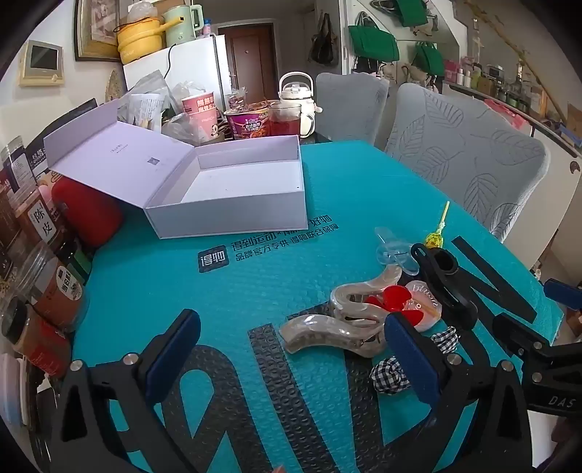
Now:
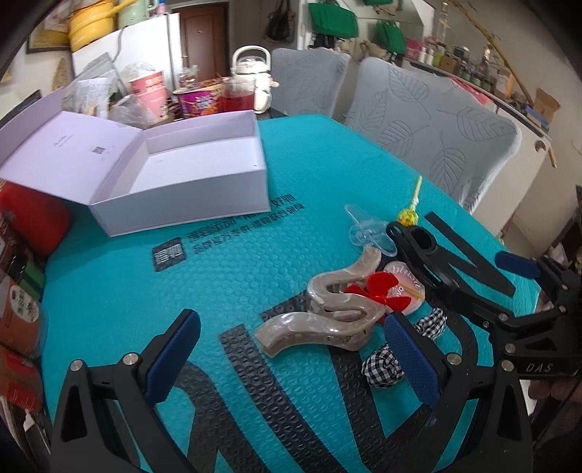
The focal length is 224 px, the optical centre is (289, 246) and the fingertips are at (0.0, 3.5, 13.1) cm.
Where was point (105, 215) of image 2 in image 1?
[157, 219]
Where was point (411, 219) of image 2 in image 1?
[436, 242]
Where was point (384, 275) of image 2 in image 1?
[398, 288]
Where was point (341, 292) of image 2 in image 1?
[361, 302]
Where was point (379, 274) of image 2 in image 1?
[393, 287]
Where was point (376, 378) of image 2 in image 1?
[381, 382]
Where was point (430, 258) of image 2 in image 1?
[449, 278]
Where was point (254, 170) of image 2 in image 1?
[295, 191]
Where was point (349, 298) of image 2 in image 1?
[366, 307]
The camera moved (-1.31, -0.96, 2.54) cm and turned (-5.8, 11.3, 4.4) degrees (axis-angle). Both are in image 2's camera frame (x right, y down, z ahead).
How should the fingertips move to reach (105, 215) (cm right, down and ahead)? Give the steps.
Same point in image 1: (157, 219)
Lens distortion: too large to triangulate
Estimated depth ≈ 20.0 cm
Right of the camera ≈ -22.3 cm
Down from the camera ≈ -3.6 cm
Offset = (right, down, depth) - fingertips = (-22.3, -3.6, 20.0) - (0.0, 3.5, 13.1) = (-22.3, -7.1, 6.9) cm
Would closing now pinch that exact spot? no
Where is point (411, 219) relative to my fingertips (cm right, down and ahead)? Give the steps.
Same point in image 1: (436, 242)
Lens distortion: too large to triangulate
Estimated depth ≈ 22.8 cm
Right of the camera ≈ 13.9 cm
Down from the camera ≈ -3.0 cm
Offset = (right, down, depth) - fingertips = (13.9, -3.0, 22.8) - (0.0, 3.5, 13.1) = (13.9, -6.5, 9.7) cm
Would closing now pinch that exact spot? no
